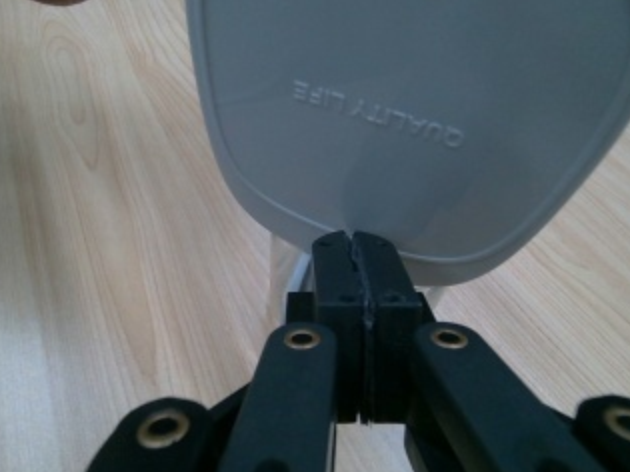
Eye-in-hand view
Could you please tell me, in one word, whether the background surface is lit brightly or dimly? Brightly
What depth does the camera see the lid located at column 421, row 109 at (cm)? Roughly 8 cm.
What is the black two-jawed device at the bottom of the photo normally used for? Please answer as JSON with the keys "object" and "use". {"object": "gripper", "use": "grasping and holding objects"}
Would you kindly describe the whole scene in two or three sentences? A black gripper with brass-coloured rings at its joints reaches in from the bottom of the view, with its jaws together. In front of it is a smooth grey, rounded piece with raised lettering, which seems to sit on top of something clear. Beneath everything is a pale surface with a wood-grain pattern.
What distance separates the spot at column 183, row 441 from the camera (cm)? Maybe 5 cm.
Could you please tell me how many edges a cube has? A cube has twelve edges.
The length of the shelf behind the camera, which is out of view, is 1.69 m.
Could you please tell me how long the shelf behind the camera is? The shelf behind the camera is 1.69 m long.
